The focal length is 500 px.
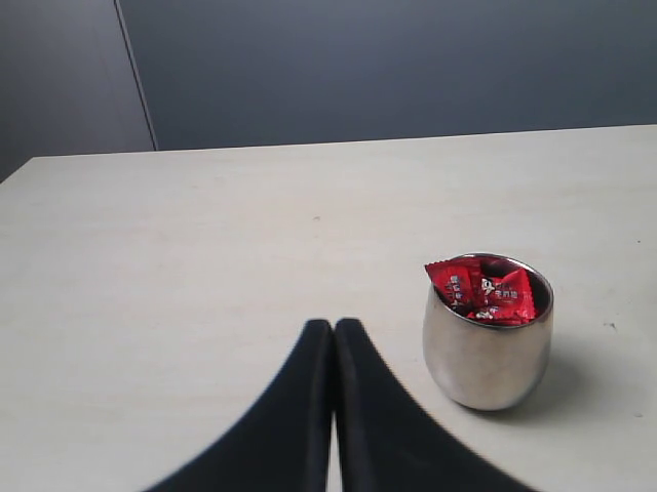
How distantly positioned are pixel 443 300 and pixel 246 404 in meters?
0.151

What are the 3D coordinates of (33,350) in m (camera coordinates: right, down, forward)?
(-0.231, 0.100, 0.403)

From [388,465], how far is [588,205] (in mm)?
559

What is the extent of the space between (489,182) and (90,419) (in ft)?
1.550

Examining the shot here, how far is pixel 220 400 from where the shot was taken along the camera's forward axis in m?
0.349

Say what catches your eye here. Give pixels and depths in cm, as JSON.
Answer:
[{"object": "cup", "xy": [486, 354], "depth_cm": 29.6}]

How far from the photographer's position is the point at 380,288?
44.1cm

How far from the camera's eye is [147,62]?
94.5 cm

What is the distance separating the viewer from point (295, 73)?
3.128 feet

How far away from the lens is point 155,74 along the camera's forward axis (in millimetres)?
958

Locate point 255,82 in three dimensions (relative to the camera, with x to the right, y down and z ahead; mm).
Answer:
(-136, -268, 964)

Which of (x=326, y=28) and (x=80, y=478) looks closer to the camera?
(x=80, y=478)

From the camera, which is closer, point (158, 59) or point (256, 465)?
point (256, 465)

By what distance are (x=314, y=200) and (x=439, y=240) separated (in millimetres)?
158

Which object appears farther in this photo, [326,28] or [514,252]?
[326,28]

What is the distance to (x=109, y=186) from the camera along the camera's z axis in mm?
648

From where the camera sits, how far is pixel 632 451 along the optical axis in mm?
301

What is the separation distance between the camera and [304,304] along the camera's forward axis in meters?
0.429
